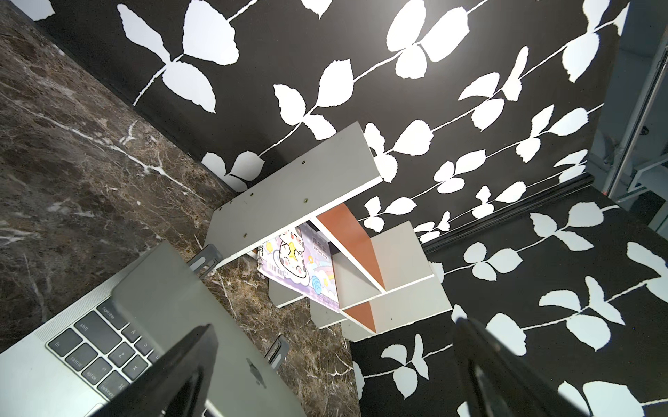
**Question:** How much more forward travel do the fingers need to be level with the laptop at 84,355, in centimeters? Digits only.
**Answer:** 7.7

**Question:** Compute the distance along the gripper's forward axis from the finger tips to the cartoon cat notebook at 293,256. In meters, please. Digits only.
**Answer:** 0.323

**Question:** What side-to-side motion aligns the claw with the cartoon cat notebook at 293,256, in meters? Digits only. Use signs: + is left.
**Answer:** +0.072

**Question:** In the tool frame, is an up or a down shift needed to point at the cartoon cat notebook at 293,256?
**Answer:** down

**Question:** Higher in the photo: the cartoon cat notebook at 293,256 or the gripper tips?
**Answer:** the cartoon cat notebook at 293,256

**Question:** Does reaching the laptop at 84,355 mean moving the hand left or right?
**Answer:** left

